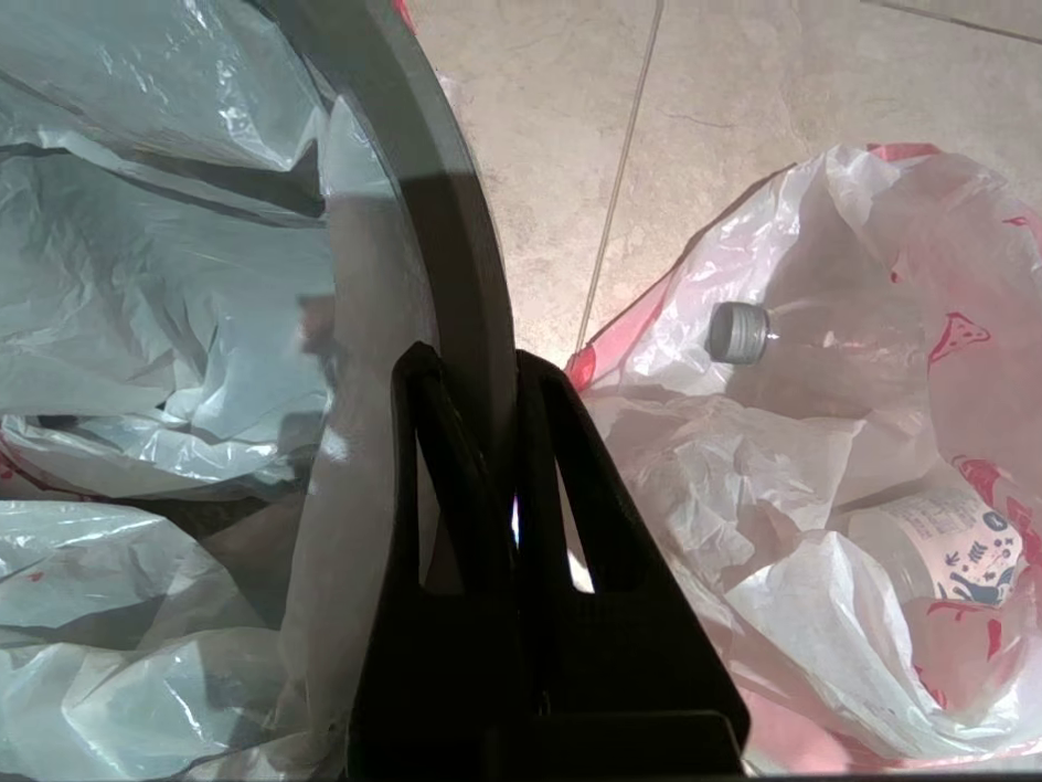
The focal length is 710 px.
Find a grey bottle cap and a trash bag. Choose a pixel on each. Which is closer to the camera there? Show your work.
Grey bottle cap: at (737, 338), depth ≈ 31.9 cm
Trash bag: at (870, 677), depth ≈ 14.1 cm
Depths: 14.1 < 31.9
Closer to the camera: trash bag
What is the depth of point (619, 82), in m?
0.364
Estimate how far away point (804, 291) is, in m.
0.315
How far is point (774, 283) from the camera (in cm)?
32.4
